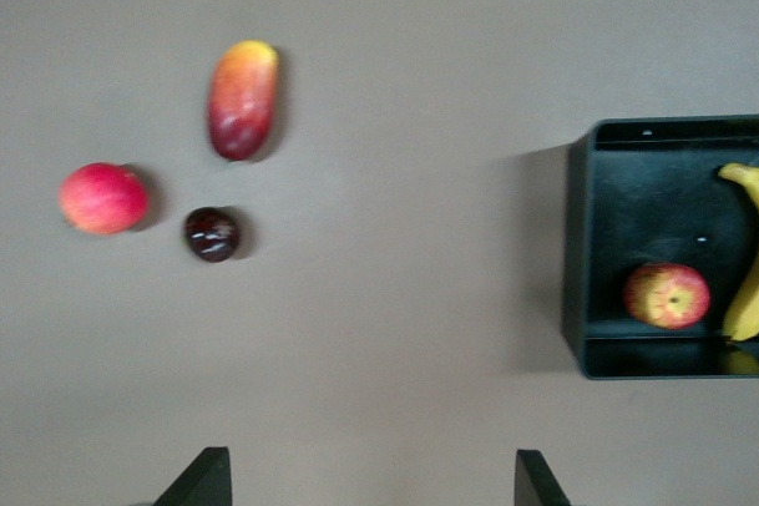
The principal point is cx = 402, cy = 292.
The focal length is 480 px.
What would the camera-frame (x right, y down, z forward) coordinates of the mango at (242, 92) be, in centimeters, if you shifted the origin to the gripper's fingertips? (-14.7, -25.8, 30.7)
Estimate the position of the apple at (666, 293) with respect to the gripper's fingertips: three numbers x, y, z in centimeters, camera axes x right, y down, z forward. (27.5, -6.1, 31.9)
